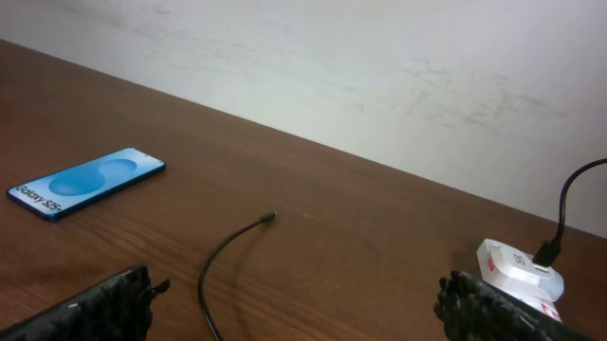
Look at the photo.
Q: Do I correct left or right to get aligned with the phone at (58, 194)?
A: left
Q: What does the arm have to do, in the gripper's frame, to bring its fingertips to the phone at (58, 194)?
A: left 27.4 cm; down 9.7 cm; forward 22.6 cm
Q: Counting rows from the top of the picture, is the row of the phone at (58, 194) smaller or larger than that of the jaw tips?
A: smaller
